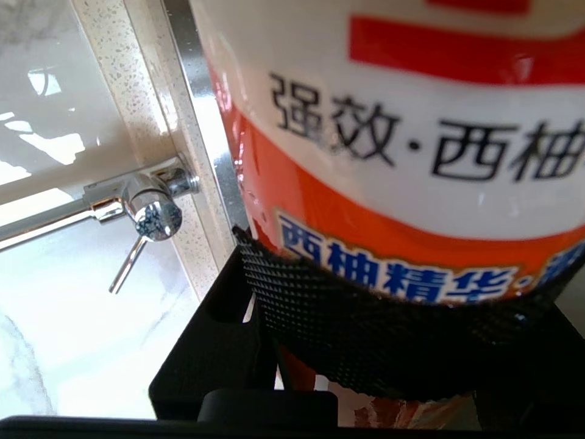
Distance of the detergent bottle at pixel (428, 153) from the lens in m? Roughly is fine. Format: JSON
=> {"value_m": 0.05}
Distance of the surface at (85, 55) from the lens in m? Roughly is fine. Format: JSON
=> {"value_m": 0.43}
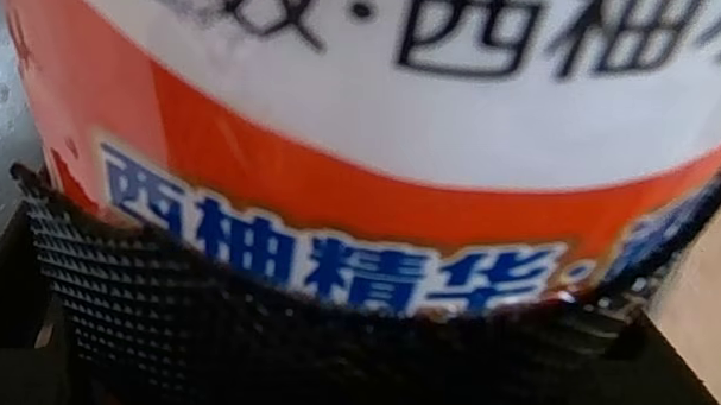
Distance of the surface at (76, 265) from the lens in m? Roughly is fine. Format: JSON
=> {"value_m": 0.07}
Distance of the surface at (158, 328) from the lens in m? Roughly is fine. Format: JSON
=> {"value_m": 0.07}
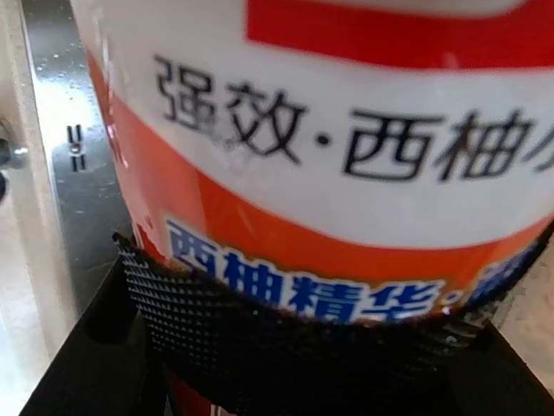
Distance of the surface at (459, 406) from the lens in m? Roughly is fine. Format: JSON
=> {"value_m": 0.08}
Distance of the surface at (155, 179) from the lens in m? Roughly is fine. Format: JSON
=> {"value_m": 0.06}
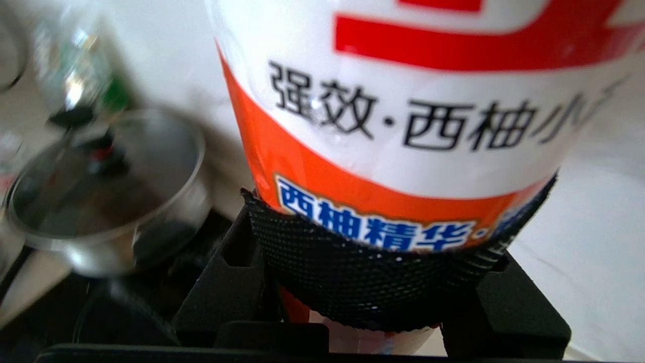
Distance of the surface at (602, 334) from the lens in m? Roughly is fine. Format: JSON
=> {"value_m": 0.37}
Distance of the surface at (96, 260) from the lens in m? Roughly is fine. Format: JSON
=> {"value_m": 0.46}
